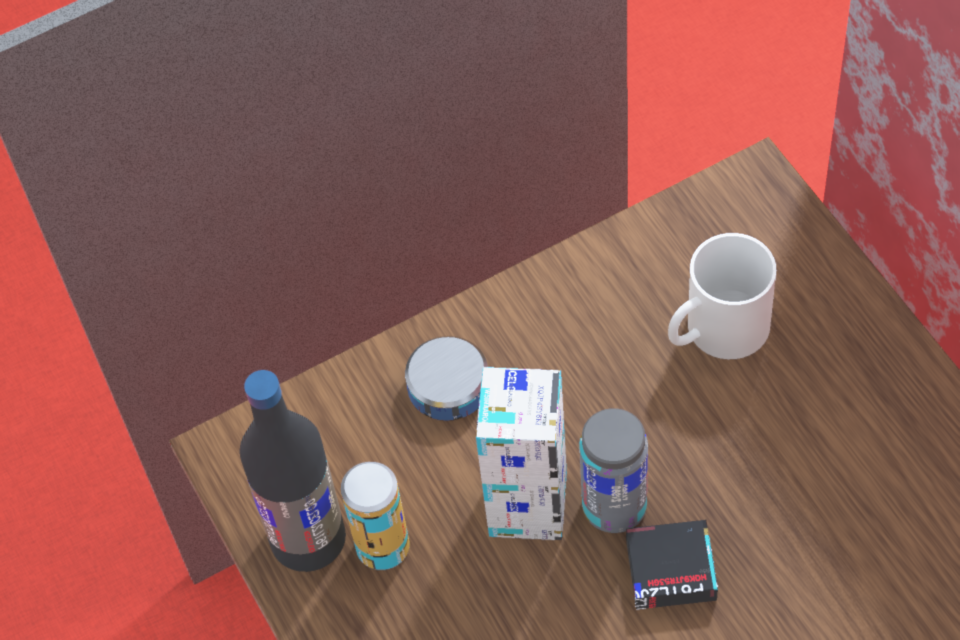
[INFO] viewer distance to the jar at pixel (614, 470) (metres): 1.92
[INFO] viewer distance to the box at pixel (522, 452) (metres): 1.88
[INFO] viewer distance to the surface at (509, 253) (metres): 2.80
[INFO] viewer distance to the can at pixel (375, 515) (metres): 1.92
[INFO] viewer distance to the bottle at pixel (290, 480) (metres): 1.87
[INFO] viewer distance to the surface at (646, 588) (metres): 1.96
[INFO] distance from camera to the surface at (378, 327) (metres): 2.78
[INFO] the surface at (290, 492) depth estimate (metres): 1.88
